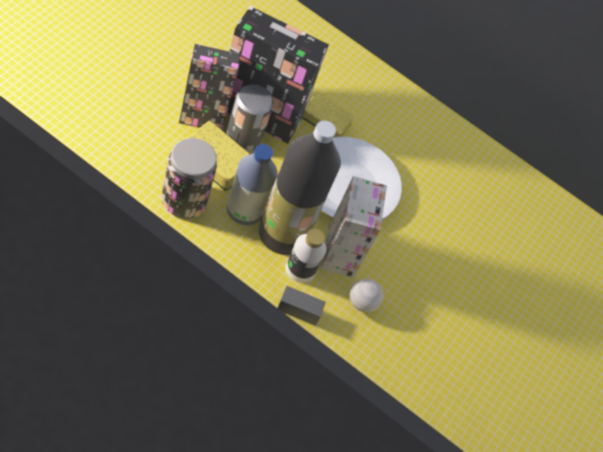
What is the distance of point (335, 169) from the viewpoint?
154.5 cm

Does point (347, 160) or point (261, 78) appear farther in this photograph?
point (347, 160)

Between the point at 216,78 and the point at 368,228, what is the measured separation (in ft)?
1.238

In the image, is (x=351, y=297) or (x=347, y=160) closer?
(x=351, y=297)

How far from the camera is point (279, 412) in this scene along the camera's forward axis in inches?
44.14

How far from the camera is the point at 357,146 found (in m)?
1.867

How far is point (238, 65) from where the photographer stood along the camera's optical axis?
174.3 centimetres

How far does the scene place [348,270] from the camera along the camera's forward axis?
1.718m

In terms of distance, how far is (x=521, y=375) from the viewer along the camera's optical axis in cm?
171.0

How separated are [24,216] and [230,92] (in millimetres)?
624

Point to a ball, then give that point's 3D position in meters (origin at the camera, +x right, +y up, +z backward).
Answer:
(366, 296), at (0.108, -0.117, -1.661)

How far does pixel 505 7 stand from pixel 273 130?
66.06 inches

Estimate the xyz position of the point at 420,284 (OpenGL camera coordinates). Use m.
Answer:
(0.211, -0.104, -1.759)

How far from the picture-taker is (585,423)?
5.543 feet

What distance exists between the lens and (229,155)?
5.796ft

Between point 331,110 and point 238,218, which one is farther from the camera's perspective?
point 331,110

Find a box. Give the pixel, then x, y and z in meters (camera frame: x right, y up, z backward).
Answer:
(354, 226), at (0.086, -0.001, -1.602)

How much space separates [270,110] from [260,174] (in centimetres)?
16.7

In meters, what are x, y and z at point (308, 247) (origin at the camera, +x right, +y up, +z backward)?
(0.012, -0.035, -1.631)
